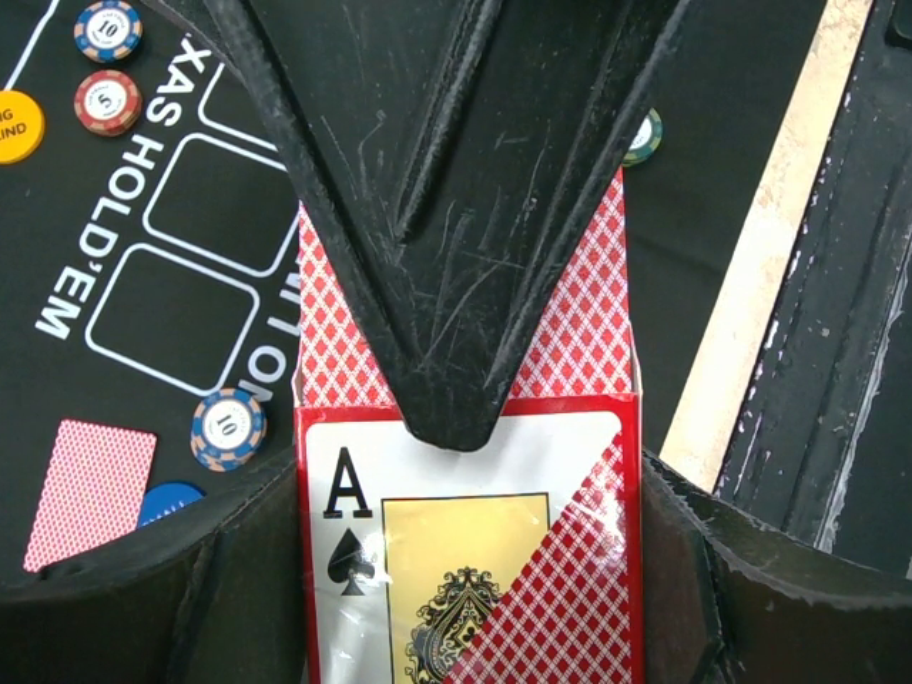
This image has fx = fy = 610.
the red chip span across ... 4cm
the red chip observed depth ... 38cm
